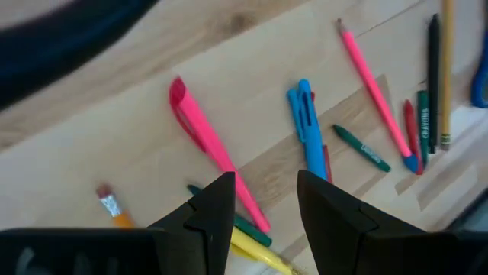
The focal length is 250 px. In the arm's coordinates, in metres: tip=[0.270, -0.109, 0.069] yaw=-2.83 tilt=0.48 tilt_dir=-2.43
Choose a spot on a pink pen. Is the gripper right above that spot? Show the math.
Pink pen: at (206, 141)
Where the gripper would land: (214, 151)
Offset right in the image ≈ -0.006 m
Offset up in the image ≈ 0.007 m
Image right, in the arm's axes = (cos(yaw), sin(yaw)) = (cos(-2.83), sin(-2.83)) = (-0.952, -0.307)
Image up, in the arm's axes = (-sin(yaw), cos(yaw)) = (0.307, -0.952)
Move = offset right * image right + offset up * image up = -0.006 * (-0.952, -0.307) + 0.007 * (0.307, -0.952) = (0.008, -0.005) m
Goal = tip + move = (0.270, -0.109) + (0.008, -0.005) = (0.278, -0.114) m
Distance to move = sqrt(0.008^2 + (-0.005)^2) = 0.009 m
Lined up (within 0.02 m)? 0.009 < 0.02, so yes
